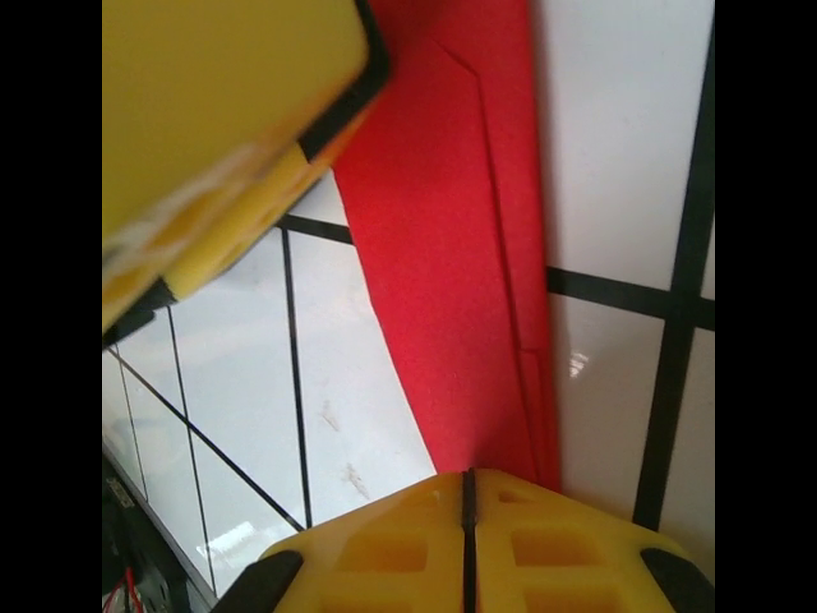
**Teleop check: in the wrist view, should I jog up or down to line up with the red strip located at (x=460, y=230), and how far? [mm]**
Up 47mm.

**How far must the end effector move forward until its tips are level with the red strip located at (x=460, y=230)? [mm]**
Approximately 14mm.

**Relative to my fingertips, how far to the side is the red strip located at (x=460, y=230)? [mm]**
Left 2mm.

